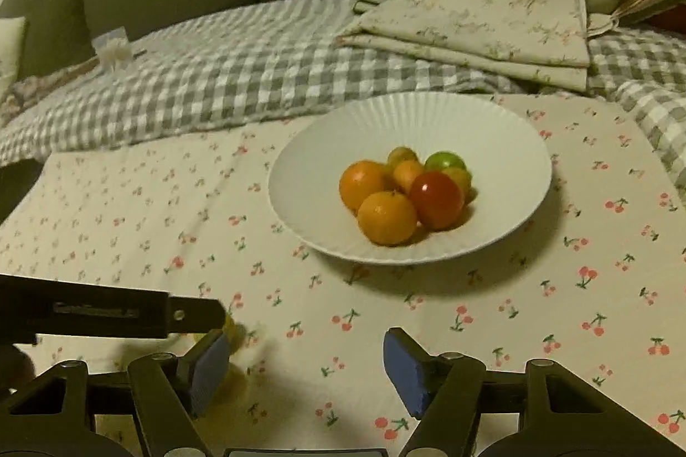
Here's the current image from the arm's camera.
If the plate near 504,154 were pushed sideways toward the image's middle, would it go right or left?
left
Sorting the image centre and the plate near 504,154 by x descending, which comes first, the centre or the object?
the object
